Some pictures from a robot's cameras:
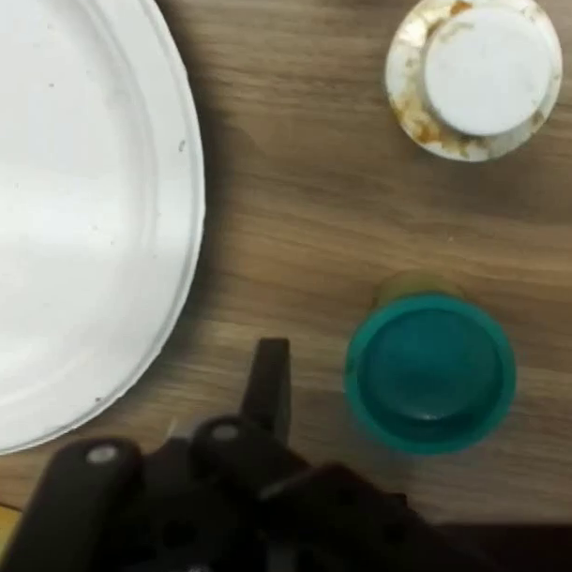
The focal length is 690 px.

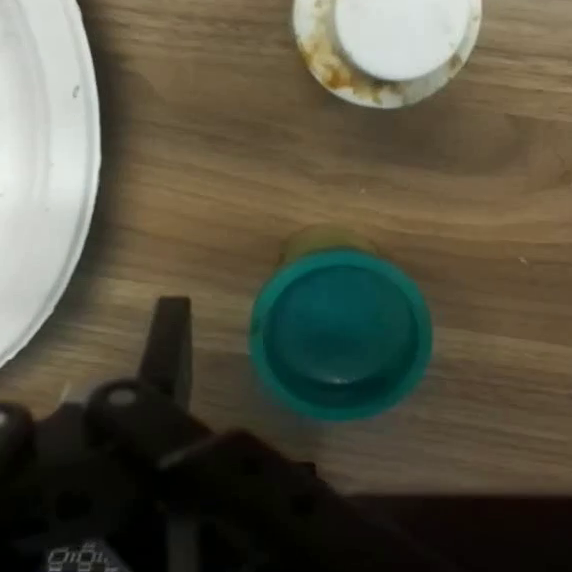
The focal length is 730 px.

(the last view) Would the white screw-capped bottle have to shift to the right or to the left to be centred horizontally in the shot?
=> left
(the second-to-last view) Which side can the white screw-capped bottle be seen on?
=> right
